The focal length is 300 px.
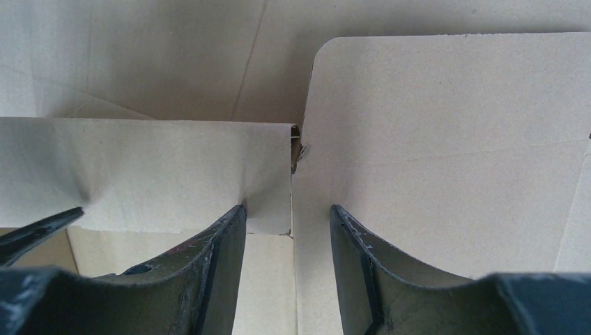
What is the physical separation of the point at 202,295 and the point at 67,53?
0.190 m

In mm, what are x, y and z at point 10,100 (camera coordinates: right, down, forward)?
(-189, -45, 197)

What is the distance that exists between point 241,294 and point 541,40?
0.256 meters

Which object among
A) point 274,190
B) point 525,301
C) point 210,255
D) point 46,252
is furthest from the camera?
point 46,252

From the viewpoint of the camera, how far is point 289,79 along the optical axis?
0.179 m

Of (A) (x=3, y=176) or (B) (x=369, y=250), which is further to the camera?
(A) (x=3, y=176)

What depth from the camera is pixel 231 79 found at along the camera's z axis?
0.182 metres

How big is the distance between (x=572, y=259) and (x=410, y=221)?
0.115 meters

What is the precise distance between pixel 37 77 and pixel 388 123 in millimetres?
224

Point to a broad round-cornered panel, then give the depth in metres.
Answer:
(446, 125), 0.181 metres

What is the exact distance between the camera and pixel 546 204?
7.59 inches

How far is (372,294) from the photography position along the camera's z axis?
71 mm

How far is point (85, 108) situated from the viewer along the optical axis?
0.640 feet

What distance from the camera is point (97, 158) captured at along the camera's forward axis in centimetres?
14.4

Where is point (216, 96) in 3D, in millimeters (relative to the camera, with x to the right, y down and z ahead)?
(-49, -45, 186)

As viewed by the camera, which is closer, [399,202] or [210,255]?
[210,255]

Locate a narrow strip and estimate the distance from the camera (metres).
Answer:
(139, 174), 0.146 metres

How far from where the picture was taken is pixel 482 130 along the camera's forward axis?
0.180 metres

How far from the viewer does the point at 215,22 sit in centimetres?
17.2
